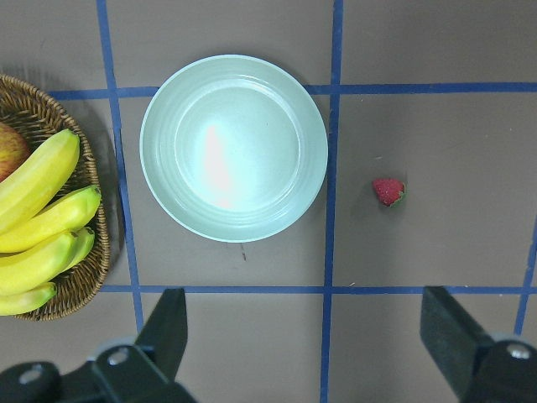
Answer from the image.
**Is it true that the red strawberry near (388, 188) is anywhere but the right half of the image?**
no

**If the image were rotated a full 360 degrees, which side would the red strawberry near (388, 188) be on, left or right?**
right

